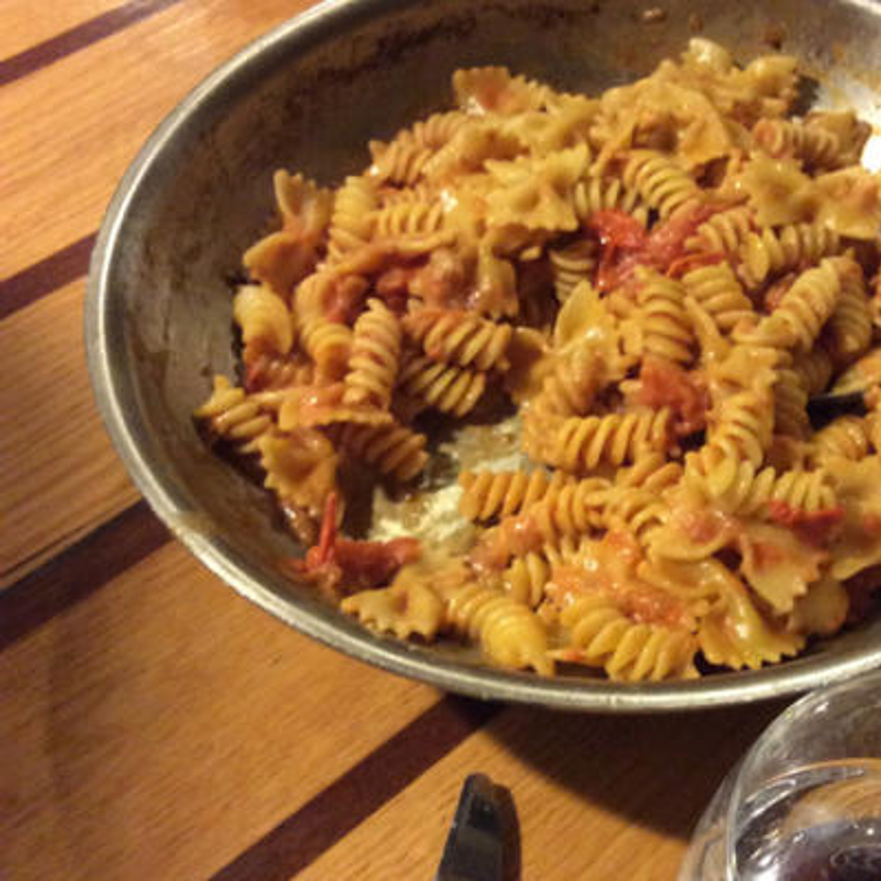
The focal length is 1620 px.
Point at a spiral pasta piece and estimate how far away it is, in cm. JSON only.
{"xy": [626, 644], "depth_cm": 40.3}
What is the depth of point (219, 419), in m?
0.450
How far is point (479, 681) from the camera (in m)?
0.382
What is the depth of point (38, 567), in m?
0.457
